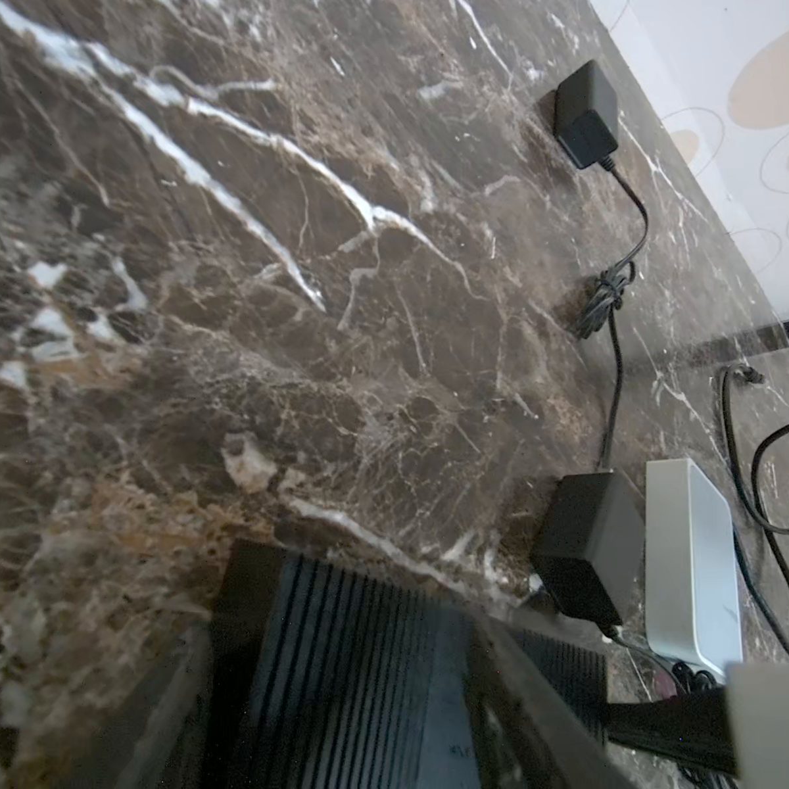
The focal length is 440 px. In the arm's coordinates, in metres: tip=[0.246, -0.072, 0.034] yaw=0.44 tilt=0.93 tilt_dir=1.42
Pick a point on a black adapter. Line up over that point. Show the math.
Black adapter: at (591, 540)
Where the gripper would land: (324, 646)
Error right in the image ~ 0.130 m
Error up in the image ~ 0.017 m
Image right, in the arm's axes = (cos(yaw), sin(yaw)) = (cos(0.44), sin(0.44)) = (0.905, 0.426)
Image up, in the arm's axes = (-sin(yaw), cos(yaw)) = (-0.426, 0.905)
Move = error right * image right + error up * image up = 0.130 * (0.905, 0.426) + 0.017 * (-0.426, 0.905) = (0.110, 0.071) m
Target = tip + move = (0.246, -0.072) + (0.110, 0.071) = (0.356, -0.001) m
Length of the move = sqrt(0.110**2 + 0.071**2) = 0.131 m
Already lined up (within 0.02 m)? 0.131 >= 0.02, so no
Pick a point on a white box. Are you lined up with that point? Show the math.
White box: at (690, 559)
Where the gripper would land: (324, 646)
Error right in the image ~ 0.239 m
Error up in the image ~ 0.005 m
Image right, in the arm's axes = (cos(yaw), sin(yaw)) = (cos(0.44), sin(0.44)) = (0.905, 0.426)
Image up, in the arm's axes = (-sin(yaw), cos(yaw)) = (-0.426, 0.905)
Move = error right * image right + error up * image up = 0.239 * (0.905, 0.426) + 0.005 * (-0.426, 0.905) = (0.214, 0.106) m
Target = tip + move = (0.246, -0.072) + (0.214, 0.106) = (0.460, 0.034) m
Length of the move = sqrt(0.214**2 + 0.106**2) = 0.239 m
Lined up (within 0.02 m)? 0.239 >= 0.02, so no
